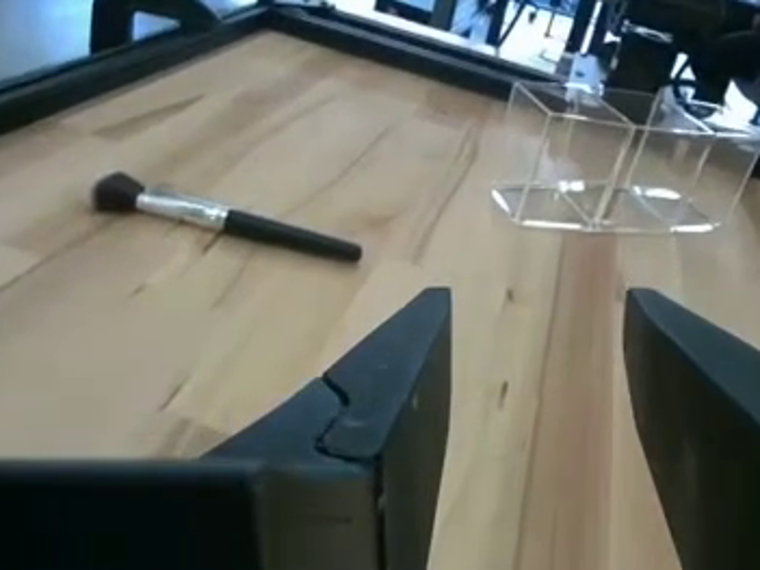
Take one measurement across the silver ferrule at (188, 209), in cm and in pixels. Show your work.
True span ≈ 4.6 cm
Opposite edges: (137, 195), (223, 219)
Apparent span = √((223 − 137)² + (219 − 195)²) = 89 px
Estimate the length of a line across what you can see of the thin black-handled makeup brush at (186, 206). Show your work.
True span ≈ 13.5 cm
Opposite edges: (93, 187), (353, 242)
Apparent span = √((353 − 93)² + (242 − 187)²) = 266 px
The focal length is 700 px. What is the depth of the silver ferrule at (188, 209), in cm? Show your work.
Depth = focal length × true span ÷ apparent span = 700 × 4.6 ÷ 89 = 36.2 cm
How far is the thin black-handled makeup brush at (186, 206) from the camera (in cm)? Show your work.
Depth = focal length × true span ÷ apparent span = 700 × 13.5 ÷ 266 = 35.5 cm
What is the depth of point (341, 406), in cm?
6.8
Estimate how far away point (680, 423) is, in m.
0.084
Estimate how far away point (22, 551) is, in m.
0.037
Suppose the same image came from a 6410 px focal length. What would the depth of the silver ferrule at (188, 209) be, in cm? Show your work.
Depth = focal length × true span ÷ apparent span = 6410 × 4.6 ÷ 89 = 331.3 cm
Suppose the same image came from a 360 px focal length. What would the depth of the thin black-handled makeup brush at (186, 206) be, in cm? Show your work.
Depth = focal length × true span ÷ apparent span = 360 × 13.5 ÷ 266 = 18.3 cm
